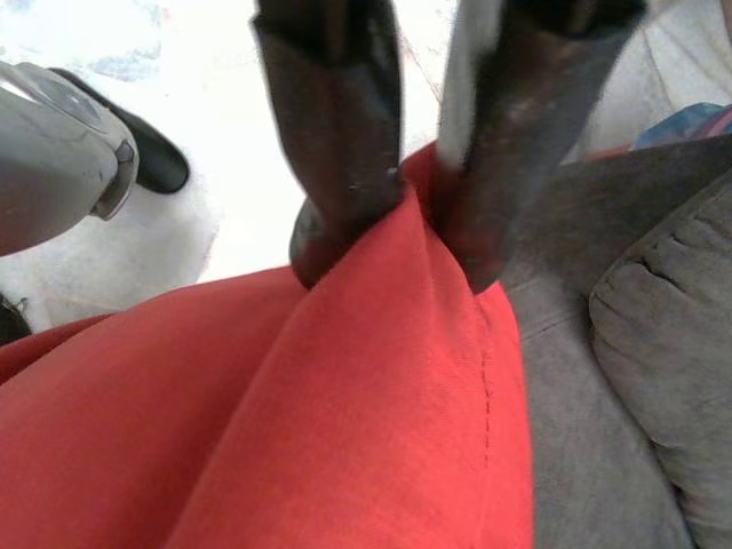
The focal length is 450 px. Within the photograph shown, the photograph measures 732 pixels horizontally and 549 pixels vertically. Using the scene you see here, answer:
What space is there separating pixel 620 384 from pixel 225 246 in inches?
19.64

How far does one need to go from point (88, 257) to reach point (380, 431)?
63.0 cm

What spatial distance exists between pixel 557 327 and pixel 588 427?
77 millimetres

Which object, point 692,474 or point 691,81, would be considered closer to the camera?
point 692,474

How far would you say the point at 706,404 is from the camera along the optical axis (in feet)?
0.941

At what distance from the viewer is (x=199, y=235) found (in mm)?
609

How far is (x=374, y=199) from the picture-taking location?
0.215 feet

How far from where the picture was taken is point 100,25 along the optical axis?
534 millimetres

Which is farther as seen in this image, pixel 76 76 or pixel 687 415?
pixel 76 76

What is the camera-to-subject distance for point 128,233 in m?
0.580

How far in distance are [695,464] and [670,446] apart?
0.066 feet

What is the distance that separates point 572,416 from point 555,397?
0.020 metres

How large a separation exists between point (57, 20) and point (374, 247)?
2.148 ft

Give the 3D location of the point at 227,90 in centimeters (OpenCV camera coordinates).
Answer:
(-18.7, -24.9, 59.0)

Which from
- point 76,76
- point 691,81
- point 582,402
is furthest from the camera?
point 691,81

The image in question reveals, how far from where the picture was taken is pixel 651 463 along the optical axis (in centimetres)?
36.1

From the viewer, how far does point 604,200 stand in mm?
419

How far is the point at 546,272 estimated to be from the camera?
1.216 feet

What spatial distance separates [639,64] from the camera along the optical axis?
840 mm

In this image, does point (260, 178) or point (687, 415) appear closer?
point (687, 415)

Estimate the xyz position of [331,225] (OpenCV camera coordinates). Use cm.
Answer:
(-0.6, -0.8, 7.1)

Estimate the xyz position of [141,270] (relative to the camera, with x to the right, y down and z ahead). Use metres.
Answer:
(-0.300, -0.012, 0.591)

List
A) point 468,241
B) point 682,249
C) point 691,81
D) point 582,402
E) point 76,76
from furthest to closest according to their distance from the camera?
point 691,81, point 76,76, point 582,402, point 682,249, point 468,241
